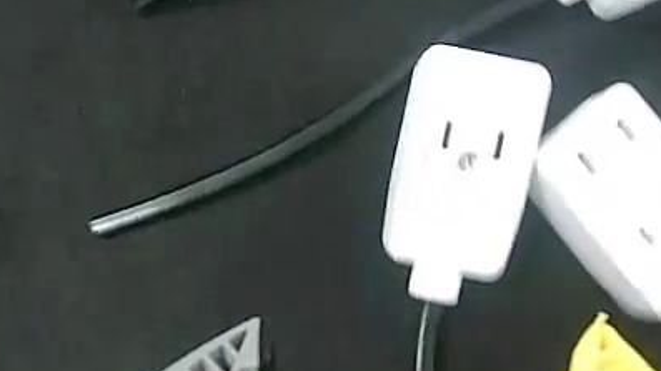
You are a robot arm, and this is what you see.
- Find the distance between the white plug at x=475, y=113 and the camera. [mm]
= 173
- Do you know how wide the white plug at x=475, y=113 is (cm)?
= 3.1
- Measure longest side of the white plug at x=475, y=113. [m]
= 0.058
